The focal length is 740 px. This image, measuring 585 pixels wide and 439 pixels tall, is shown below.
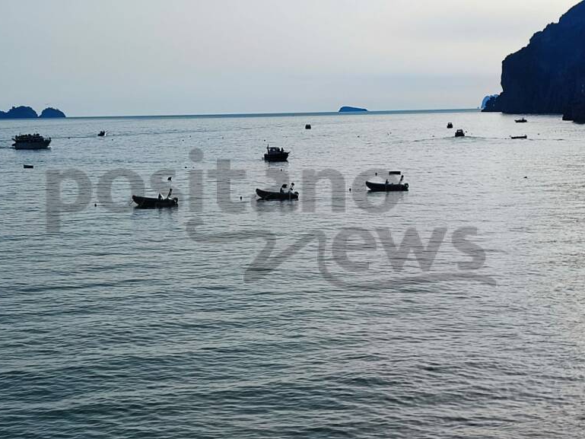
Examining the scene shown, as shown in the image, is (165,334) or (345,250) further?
(345,250)

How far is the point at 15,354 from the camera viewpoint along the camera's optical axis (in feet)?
125

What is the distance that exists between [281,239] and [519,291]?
26.5 m

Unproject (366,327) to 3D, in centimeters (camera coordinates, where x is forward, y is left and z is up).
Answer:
(4244, -421, -617)

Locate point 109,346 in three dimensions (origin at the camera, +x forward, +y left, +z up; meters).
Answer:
(39.37, 9.76, -6.76)

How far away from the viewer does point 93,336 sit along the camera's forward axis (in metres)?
40.8

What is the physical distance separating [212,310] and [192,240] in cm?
2538

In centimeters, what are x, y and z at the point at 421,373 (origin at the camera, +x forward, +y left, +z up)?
(3562, -615, -740)

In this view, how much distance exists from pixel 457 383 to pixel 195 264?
2942 cm

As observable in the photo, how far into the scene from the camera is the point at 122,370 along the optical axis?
36.0 m

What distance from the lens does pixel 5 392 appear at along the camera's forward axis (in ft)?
110

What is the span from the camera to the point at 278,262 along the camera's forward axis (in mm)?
59709

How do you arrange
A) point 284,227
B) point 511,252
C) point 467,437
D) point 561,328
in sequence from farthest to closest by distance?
point 284,227, point 511,252, point 561,328, point 467,437

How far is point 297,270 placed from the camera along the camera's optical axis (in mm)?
56948

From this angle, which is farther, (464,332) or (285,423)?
(464,332)

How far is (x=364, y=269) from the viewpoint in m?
56.8

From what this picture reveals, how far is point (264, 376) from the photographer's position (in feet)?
116

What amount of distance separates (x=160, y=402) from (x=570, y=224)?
179 feet

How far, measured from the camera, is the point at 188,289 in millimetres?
50936

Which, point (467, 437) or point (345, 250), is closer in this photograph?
point (467, 437)

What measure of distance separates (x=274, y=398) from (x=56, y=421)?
30.4 ft

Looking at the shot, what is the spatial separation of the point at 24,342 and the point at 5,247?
2816 cm

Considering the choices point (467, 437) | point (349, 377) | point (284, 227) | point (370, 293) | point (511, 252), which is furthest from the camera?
point (284, 227)
